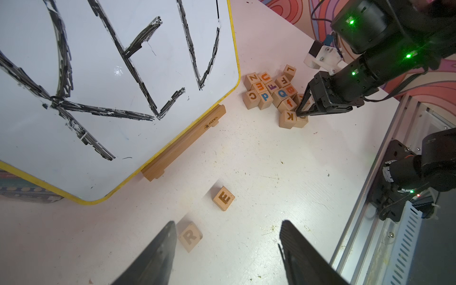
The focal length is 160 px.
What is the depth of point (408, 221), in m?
0.350
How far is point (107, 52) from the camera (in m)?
0.178
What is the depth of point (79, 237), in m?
0.260
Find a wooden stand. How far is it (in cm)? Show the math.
Pixel: (152, 171)
Endpoints: (145, 177), (225, 109)
Span in the image = √((225 − 145)² + (177 − 109)²) = 105 px
Real span ≈ 18.8 cm
Distance = focal length × real span / span in the image = 160 × 18.8 / 105 = 28.6 cm
